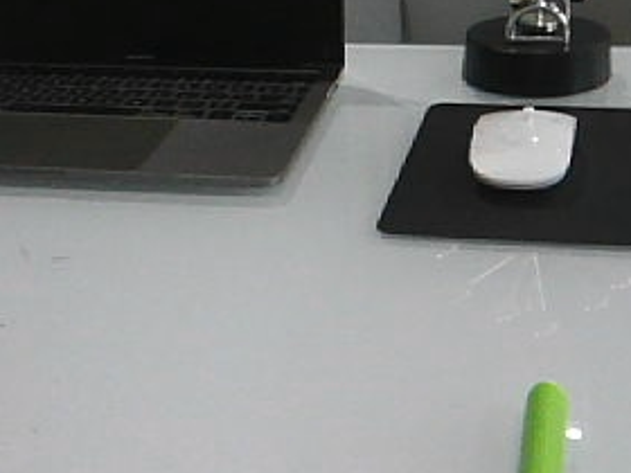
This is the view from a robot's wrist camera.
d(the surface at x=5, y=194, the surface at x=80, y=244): 87 mm
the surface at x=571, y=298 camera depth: 504 mm
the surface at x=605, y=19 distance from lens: 994 mm
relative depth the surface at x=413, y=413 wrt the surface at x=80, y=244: -155 mm
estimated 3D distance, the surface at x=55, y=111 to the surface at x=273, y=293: 290 mm
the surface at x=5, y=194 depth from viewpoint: 648 mm
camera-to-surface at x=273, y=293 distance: 525 mm
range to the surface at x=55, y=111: 748 mm
